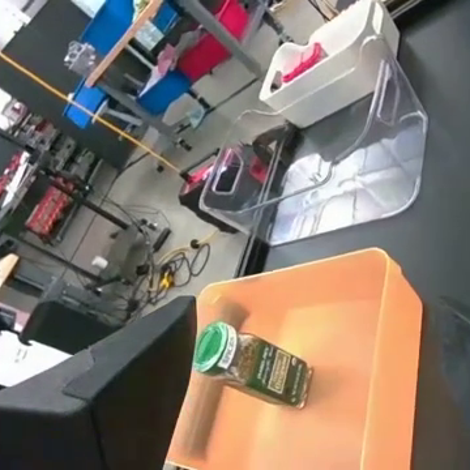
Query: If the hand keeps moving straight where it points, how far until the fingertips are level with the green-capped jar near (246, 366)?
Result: 199 millimetres
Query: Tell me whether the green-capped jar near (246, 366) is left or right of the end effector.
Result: left
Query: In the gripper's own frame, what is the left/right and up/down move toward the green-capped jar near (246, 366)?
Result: left 36 millimetres / down 165 millimetres
